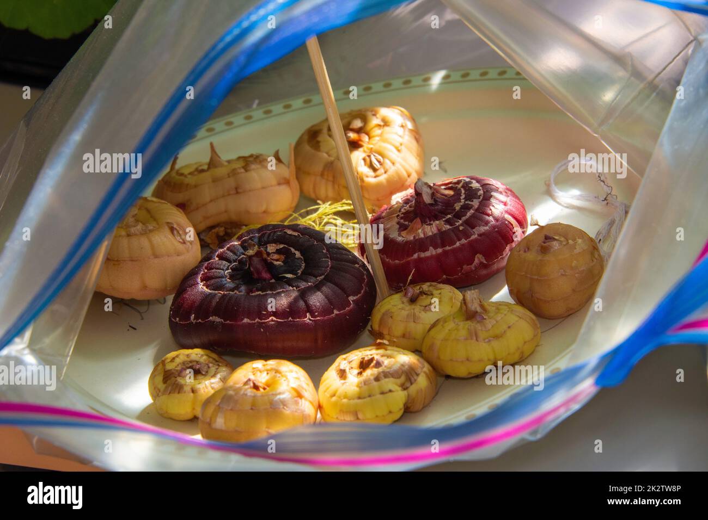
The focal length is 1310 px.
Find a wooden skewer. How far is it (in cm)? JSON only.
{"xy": [346, 161], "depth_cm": 39.5}
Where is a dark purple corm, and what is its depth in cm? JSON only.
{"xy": [274, 296], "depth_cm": 38.6}
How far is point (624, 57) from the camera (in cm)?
36.8
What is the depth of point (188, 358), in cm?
37.3
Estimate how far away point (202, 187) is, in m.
0.446
